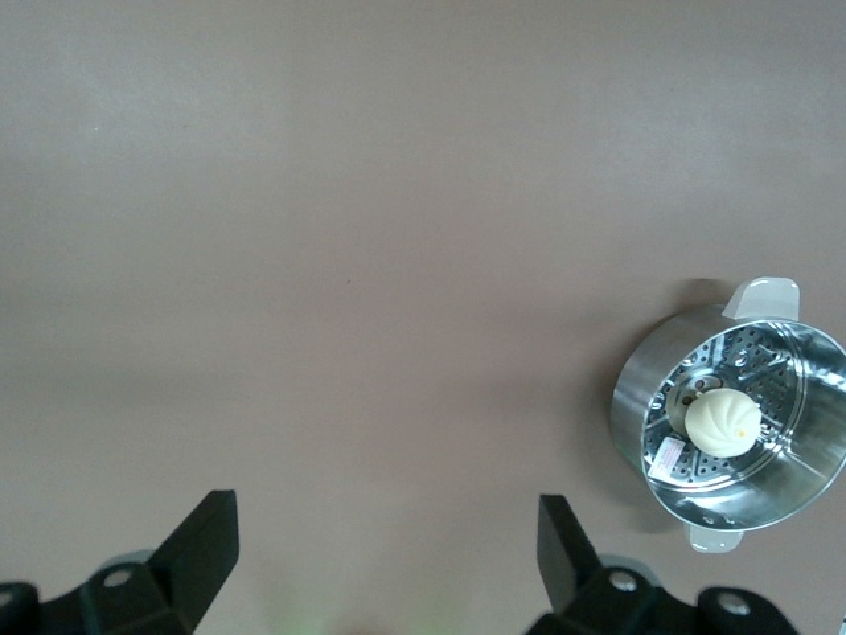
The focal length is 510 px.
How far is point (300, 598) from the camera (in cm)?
62.6
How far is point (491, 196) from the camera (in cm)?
52.1
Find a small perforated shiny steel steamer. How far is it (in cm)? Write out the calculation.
Position in the image: (783, 479)
Edge pixels: (672, 318), (808, 505)
Size in pixels = √((808 − 672)² + (505 − 318)²) = 231 px
Actual size ≈ 24.7 cm
Distance from the camera = focal length × actual size / size in pixels = 510 × 24.7 / 231 = 54.5 cm
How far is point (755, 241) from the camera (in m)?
0.552
